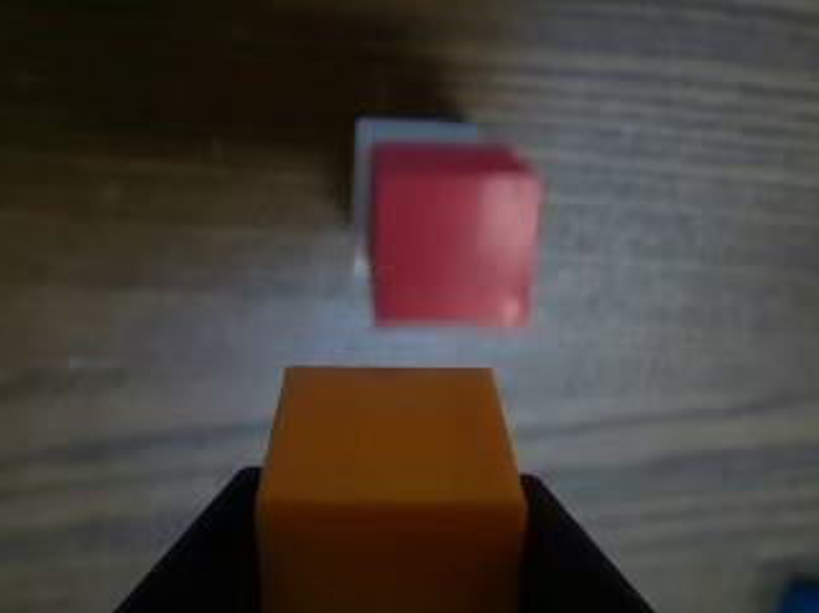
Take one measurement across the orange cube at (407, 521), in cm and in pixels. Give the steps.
Actual size ~ 2.6 cm
Edge pixels: (256, 521), (524, 521)
Size in pixels = 524 - 256 = 268 px
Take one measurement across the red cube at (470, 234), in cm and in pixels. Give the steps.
Actual size ~ 2.5 cm
Edge pixels: (371, 234), (534, 234)
Size in pixels = 534 - 371 = 163 px
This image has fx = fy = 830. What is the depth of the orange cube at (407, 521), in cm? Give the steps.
Depth = focal length * actual size / size in pixels = 830 * 2.6 / 268 = 8.1 cm
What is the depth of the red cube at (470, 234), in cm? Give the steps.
Depth = focal length * actual size / size in pixels = 830 * 2.5 / 163 = 12.7 cm
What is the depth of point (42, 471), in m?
0.196
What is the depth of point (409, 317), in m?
0.129
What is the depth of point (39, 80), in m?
0.172
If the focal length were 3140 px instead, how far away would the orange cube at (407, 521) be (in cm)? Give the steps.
Depth = focal length * actual size / size in pixels = 3140 * 2.6 / 268 = 30.5 cm
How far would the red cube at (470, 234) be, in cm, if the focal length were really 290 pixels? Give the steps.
Depth = focal length * actual size / size in pixels = 290 * 2.5 / 163 = 4.4 cm
